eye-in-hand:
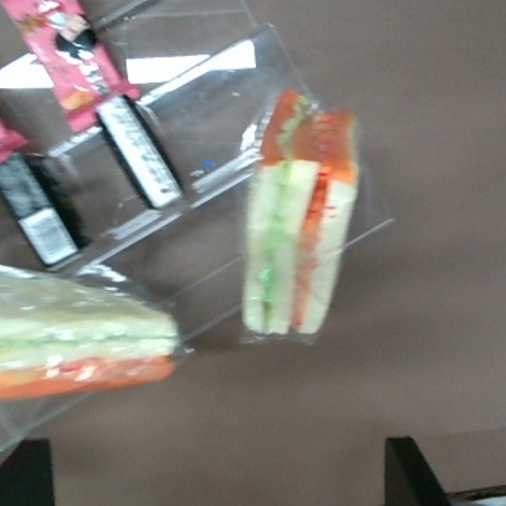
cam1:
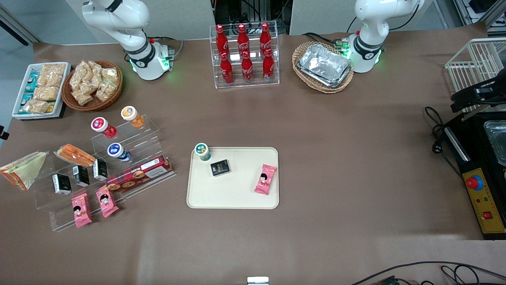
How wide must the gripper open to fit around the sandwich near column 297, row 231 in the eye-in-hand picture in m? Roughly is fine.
0.05 m.
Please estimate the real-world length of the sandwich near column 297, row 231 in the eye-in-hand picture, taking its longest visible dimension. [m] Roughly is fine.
0.14 m.
